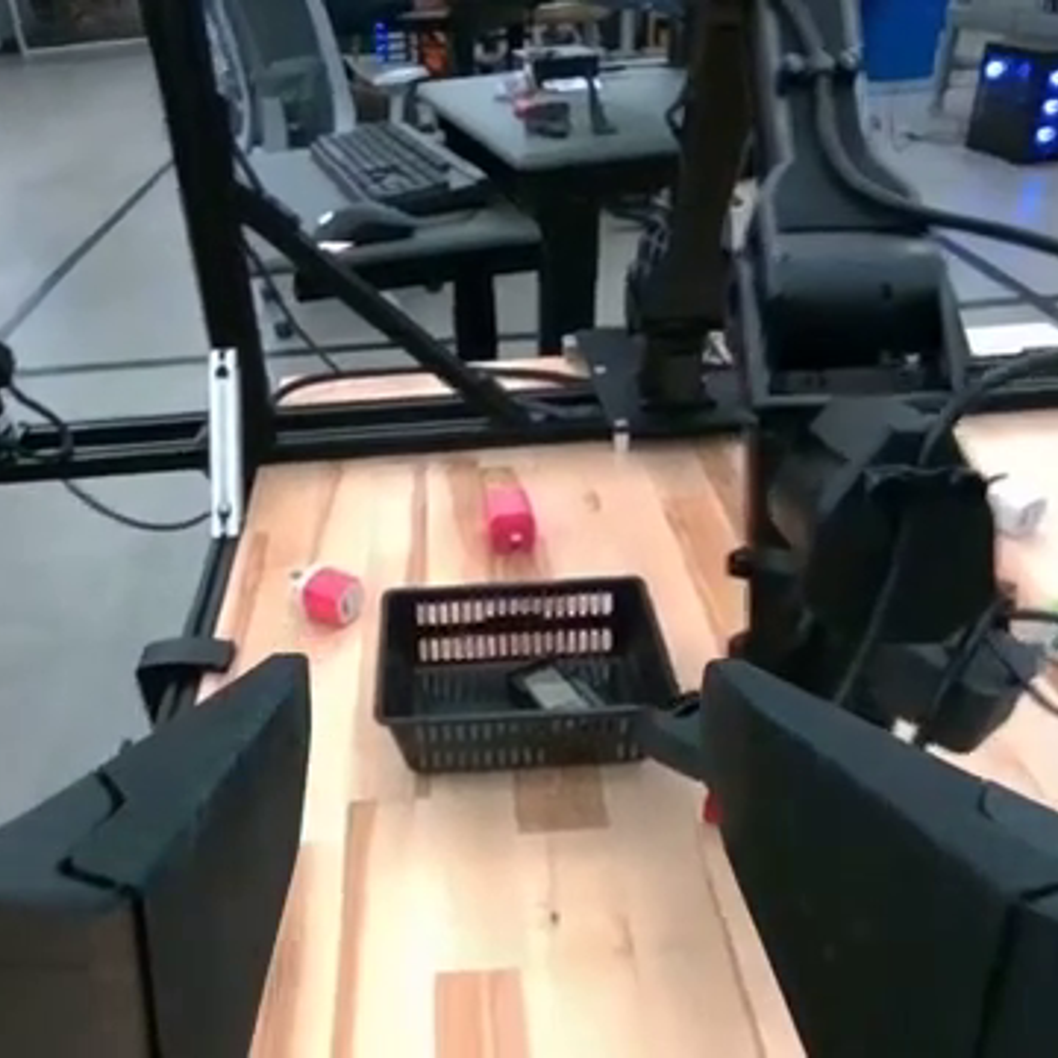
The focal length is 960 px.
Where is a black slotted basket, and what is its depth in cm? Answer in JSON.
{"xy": [465, 633], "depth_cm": 57.3}
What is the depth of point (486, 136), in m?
1.222
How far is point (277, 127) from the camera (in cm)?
312.6
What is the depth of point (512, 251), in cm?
115.0
